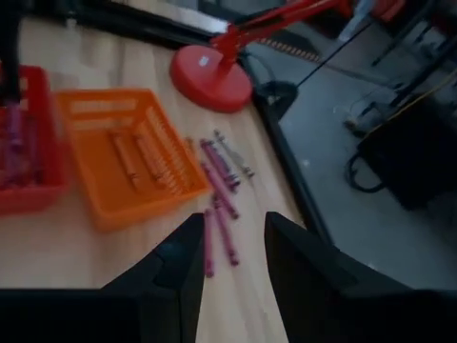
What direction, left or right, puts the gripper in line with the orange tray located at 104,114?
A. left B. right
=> A. left
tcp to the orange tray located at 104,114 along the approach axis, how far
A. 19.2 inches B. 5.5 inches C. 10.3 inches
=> C. 10.3 inches
